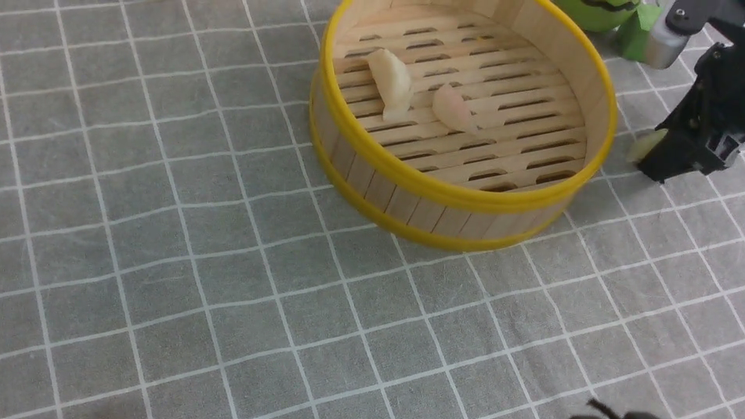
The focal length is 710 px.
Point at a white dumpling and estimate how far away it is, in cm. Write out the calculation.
Pixel: (392, 77)
Opposite edges: (383, 49), (403, 120)
Size in the image = √((403 − 383)² + (120 − 49)²) = 74 px
Actual size ≈ 5.5 cm
Distance from the camera = focal length × actual size ÷ size in the image = 710 × 5.5 ÷ 74 = 52.8 cm
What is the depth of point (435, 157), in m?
0.530
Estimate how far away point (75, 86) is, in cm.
52.1
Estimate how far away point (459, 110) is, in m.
0.536
